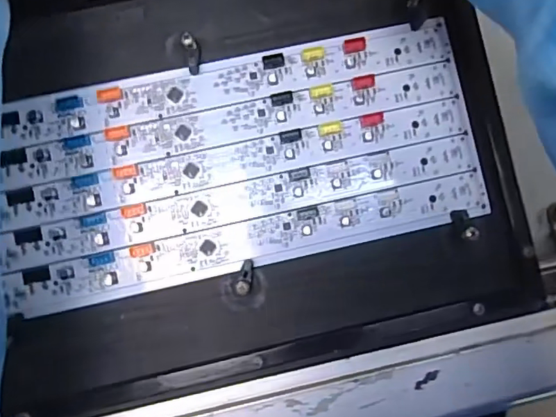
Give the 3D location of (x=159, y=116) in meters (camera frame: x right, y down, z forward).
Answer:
(-0.068, -0.052, 0.290)

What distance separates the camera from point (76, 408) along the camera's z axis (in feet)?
0.892

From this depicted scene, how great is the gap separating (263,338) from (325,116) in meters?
0.131

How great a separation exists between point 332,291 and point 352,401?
0.198 feet

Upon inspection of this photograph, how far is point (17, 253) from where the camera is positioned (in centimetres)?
28.3

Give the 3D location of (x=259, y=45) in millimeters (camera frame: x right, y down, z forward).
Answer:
(-11, -95, 294)

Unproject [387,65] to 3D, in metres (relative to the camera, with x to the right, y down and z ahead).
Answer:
(0.065, -0.084, 0.296)

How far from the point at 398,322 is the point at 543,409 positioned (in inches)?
35.61

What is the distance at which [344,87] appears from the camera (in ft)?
0.964

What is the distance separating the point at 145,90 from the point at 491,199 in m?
0.210

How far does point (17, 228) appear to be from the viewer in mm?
284

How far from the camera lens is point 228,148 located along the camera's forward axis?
29.0 centimetres

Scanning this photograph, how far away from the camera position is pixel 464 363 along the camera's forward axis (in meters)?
0.277

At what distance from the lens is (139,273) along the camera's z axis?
0.284 meters

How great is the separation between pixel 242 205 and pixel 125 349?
0.334 feet

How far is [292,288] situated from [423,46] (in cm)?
16.2

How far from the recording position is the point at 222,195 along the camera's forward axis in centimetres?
28.8

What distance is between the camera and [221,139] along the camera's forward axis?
29.0cm
